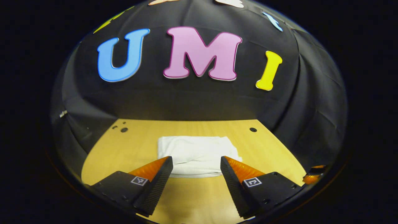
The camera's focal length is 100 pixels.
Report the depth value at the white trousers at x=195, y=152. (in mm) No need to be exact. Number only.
350
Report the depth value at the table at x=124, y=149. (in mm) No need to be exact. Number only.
371
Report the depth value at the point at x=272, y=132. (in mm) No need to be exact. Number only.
717
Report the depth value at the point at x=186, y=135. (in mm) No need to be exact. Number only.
520
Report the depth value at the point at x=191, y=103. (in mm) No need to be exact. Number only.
537
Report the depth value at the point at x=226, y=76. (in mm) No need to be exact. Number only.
441
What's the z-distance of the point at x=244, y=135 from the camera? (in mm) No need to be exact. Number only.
522
